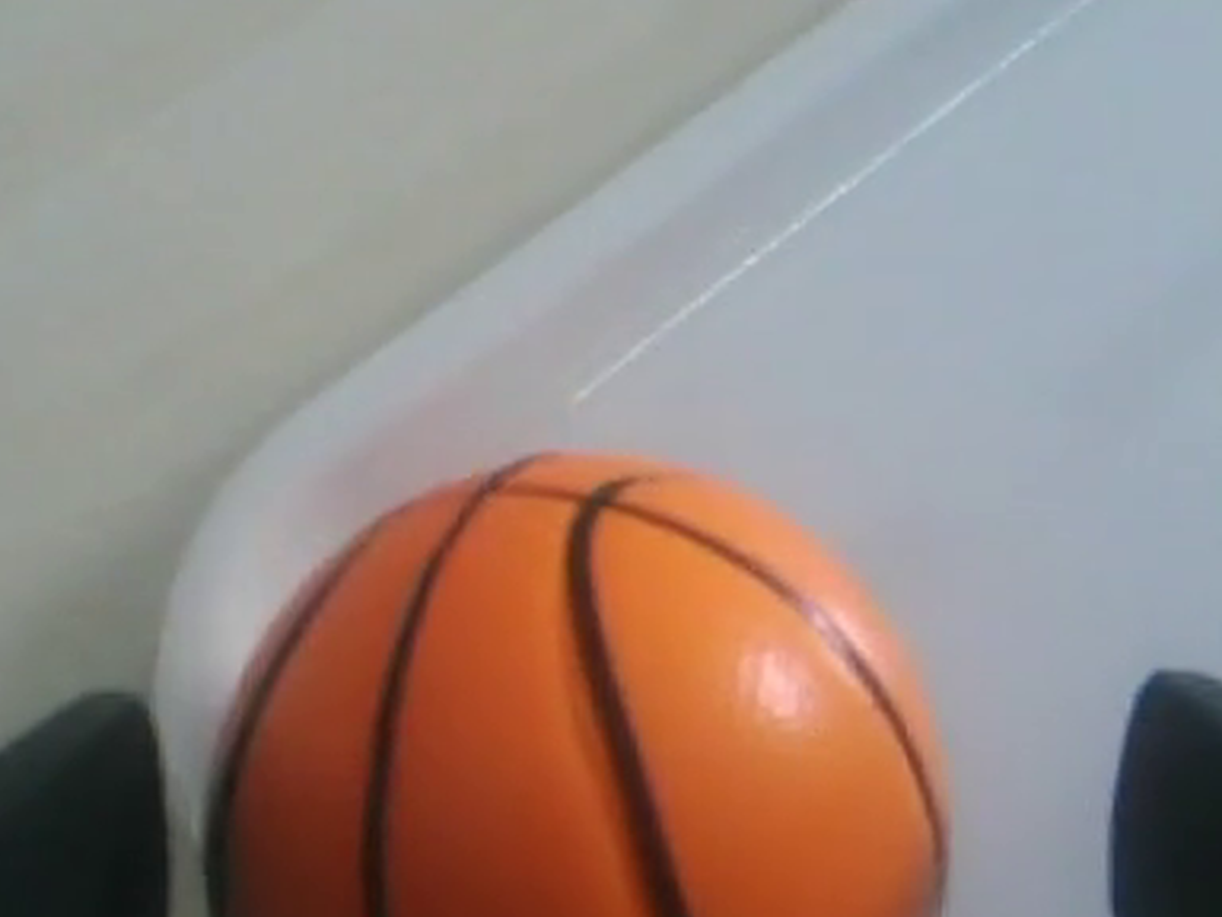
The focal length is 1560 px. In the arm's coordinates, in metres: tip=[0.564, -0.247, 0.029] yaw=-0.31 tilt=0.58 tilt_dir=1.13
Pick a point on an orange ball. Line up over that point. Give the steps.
Orange ball: at (580, 842)
Spot straight below the gripper: (664, 866)
Gap right in the picture ≈ -0.007 m
Gap up in the picture ≈ 0.002 m
Picture right, in the arm's axes = (cos(yaw), sin(yaw)) = (cos(-0.31), sin(-0.31)) = (0.952, -0.305)
Picture up, in the arm's axes = (-sin(yaw), cos(yaw)) = (0.305, 0.952)
Move = gap right × picture right + gap up × picture up = -0.007 × (0.952, -0.305) + 0.002 × (0.305, 0.952) = (-0.006, 0.004) m
Goal = tip + move = (0.564, -0.247) + (-0.006, 0.004) = (0.558, -0.243) m
Length of the move = √((-0.006)² + 0.004²) = 0.007 m
Lined up already (within 0.02 m)? 0.007 < 0.02, so yes
